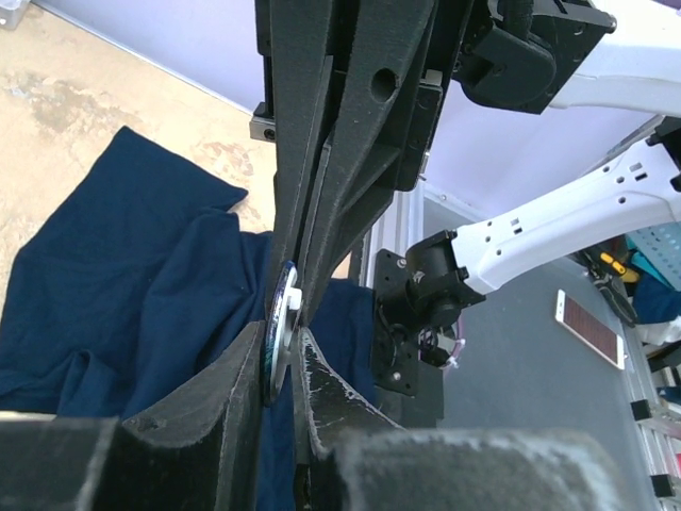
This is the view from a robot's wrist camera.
side-to-side offset of the garment seen at (137,282) from fingertips
16.0 cm to the left

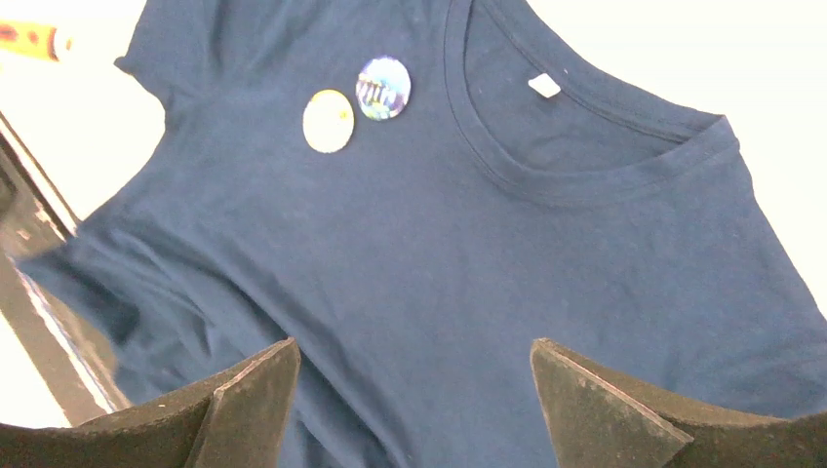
side-to-side offset of the garment seen at (515,216) from fingertips
6.7 cm to the right

